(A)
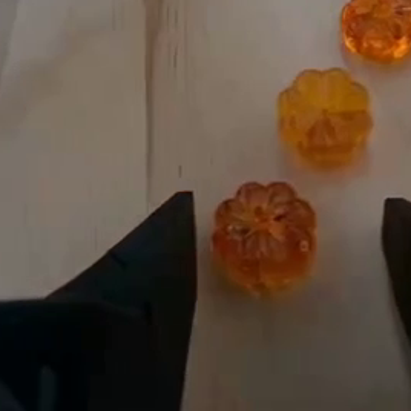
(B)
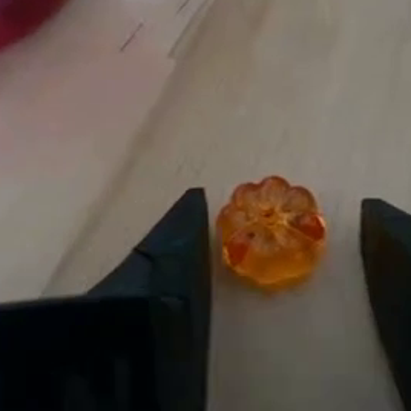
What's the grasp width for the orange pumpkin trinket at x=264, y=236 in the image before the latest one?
Approximately 21 mm
